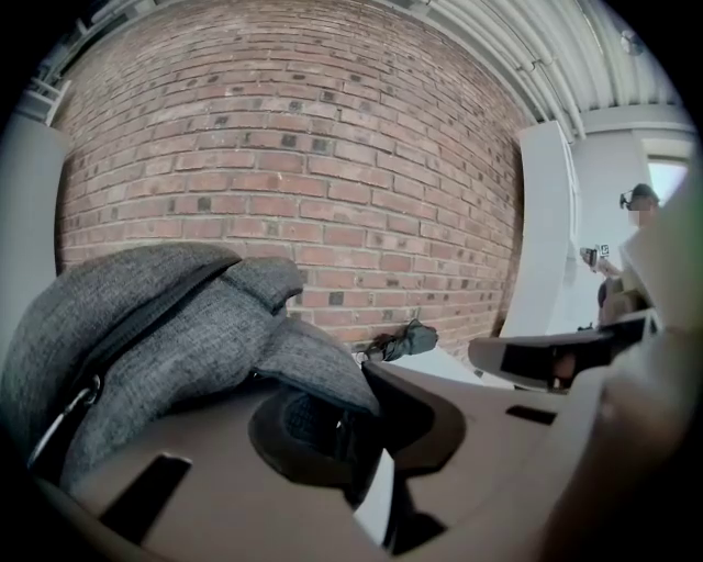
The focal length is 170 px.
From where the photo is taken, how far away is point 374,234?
0.455m

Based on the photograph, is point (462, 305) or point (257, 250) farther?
point (462, 305)

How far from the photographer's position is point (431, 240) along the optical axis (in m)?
0.518

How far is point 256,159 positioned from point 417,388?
508 millimetres

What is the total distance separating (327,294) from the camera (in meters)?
0.456

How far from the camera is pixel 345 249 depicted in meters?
0.442

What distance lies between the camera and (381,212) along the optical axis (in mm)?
447

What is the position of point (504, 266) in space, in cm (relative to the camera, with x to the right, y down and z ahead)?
(83.7, -8.1, 70.9)

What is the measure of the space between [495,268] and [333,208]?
83.4 cm

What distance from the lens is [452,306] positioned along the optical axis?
0.622m

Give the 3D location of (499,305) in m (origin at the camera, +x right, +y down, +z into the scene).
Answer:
(0.863, 0.144, 0.770)

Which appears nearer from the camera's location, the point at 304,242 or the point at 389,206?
the point at 304,242

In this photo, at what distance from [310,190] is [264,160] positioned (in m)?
0.142

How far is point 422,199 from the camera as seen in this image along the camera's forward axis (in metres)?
0.475

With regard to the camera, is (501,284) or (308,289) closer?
(308,289)

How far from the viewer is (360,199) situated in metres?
0.422

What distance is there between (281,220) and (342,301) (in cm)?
27.2
